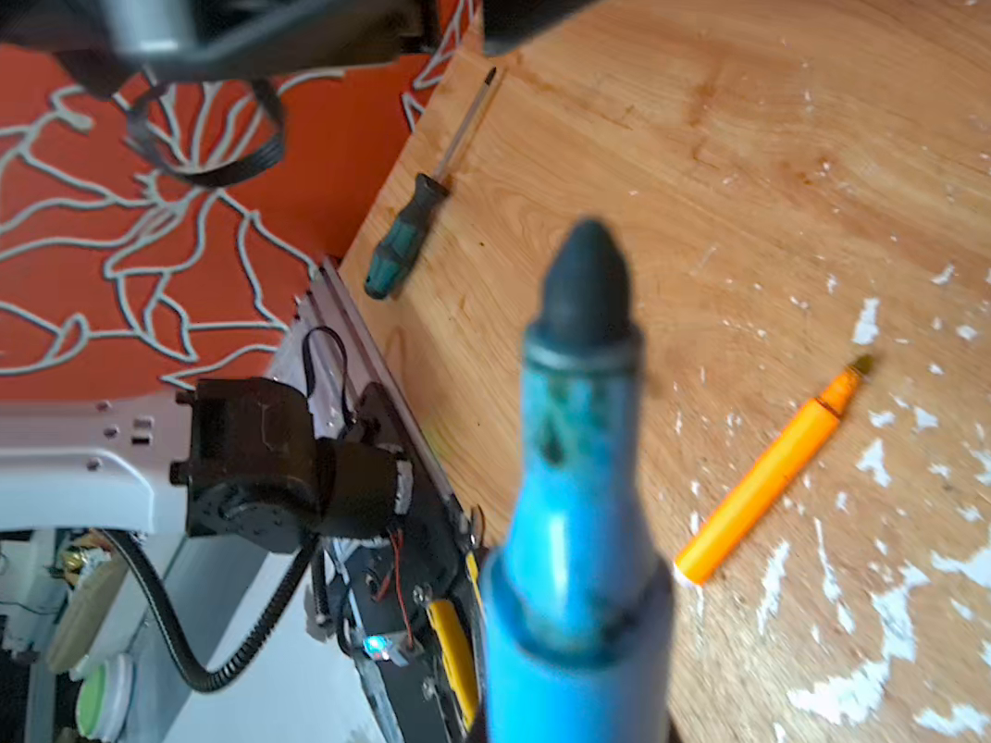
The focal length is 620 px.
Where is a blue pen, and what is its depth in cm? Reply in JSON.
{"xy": [583, 710], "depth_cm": 5.4}
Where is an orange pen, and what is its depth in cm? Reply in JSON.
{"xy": [811, 427], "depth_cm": 26.0}
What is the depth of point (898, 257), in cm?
26.6
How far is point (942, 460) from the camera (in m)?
0.235
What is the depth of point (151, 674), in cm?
69.8
